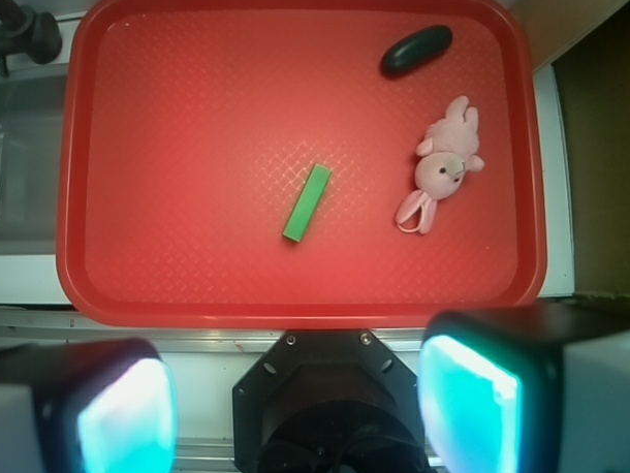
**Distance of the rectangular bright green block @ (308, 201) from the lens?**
0.281 metres

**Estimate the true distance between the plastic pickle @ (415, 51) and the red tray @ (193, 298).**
0.294 metres

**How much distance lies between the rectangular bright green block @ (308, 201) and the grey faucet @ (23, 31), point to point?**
0.301 metres

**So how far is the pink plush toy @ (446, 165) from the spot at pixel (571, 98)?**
0.162 metres

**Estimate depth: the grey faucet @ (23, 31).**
0.265 metres

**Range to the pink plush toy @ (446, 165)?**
0.284 metres

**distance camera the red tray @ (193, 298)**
0.291 metres

